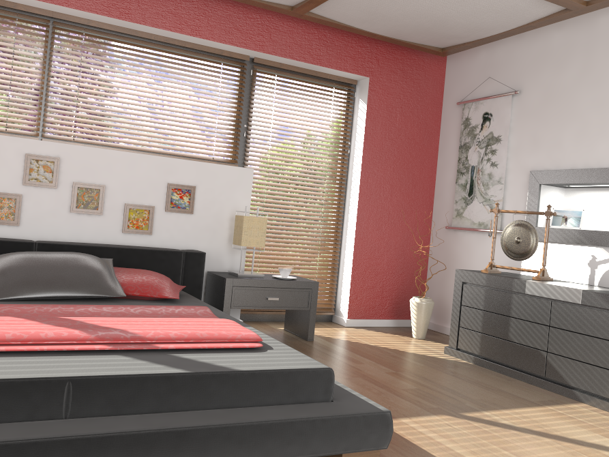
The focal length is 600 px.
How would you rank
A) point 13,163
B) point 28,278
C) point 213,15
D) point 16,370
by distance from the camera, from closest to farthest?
point 16,370 < point 28,278 < point 13,163 < point 213,15

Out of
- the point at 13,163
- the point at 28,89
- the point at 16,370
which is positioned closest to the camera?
the point at 16,370

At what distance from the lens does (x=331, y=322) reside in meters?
5.23

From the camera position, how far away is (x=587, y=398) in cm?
326

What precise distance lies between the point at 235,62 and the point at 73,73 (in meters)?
1.20

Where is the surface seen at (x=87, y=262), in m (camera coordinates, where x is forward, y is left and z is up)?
(3.36, 1.20, -0.19)

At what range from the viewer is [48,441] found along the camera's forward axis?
1.68 meters

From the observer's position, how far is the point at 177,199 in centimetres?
428

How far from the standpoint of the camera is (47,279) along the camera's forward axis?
10.4ft

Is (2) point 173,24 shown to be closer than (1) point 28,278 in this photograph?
No

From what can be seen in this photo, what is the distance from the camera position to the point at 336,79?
5.10 metres

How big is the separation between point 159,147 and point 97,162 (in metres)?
0.56

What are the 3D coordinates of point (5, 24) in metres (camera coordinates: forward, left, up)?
(4.03, 1.99, 1.36)

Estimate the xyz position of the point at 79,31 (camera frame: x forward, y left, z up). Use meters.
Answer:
(4.24, 1.58, 1.38)

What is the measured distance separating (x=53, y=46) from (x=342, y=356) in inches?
113

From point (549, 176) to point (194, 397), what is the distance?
10.6 feet

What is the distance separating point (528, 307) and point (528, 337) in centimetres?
18

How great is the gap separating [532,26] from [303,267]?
253 centimetres

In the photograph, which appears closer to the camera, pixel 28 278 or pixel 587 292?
pixel 28 278

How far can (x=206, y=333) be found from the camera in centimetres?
245

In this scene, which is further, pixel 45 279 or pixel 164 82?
pixel 164 82

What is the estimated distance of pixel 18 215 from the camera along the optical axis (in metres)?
3.82

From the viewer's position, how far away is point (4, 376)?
1781 millimetres
